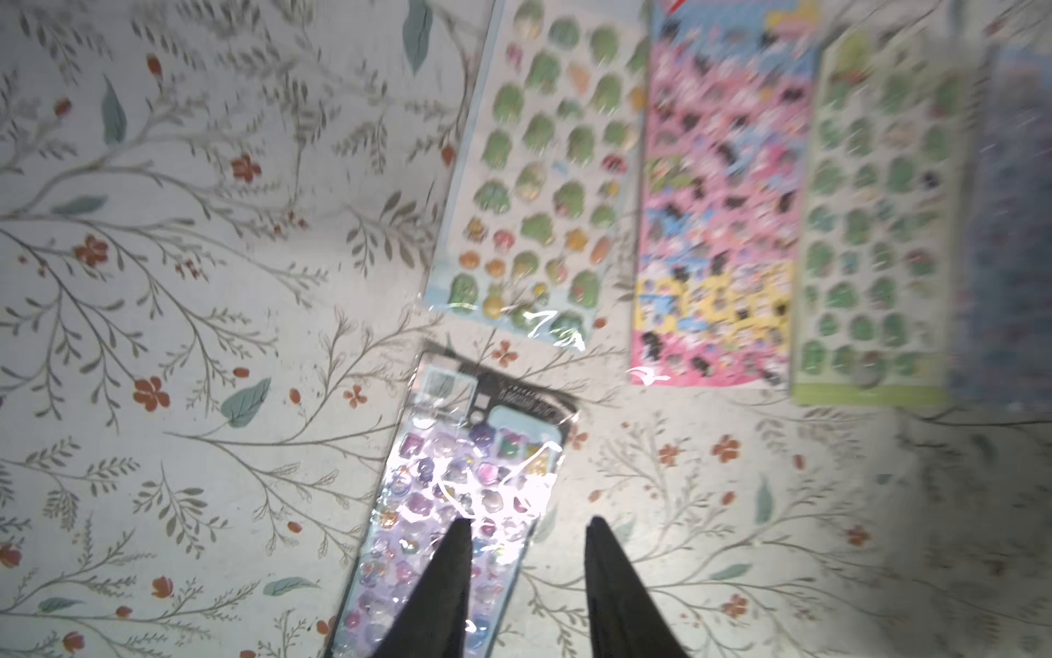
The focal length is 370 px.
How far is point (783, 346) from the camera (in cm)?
21.8
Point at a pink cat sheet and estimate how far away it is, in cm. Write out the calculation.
Position in the image: (732, 56)
Opposite edges: (643, 188), (800, 198)
Size in pixels = √((800 − 643)² + (198 − 188)²) = 157 px
Real size ≈ 9.2 cm
Distance from the camera = focal length × real size ÷ size in pixels = 370 × 9.2 ÷ 157 = 21.7 cm
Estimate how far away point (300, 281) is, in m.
0.201
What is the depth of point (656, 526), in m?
0.222
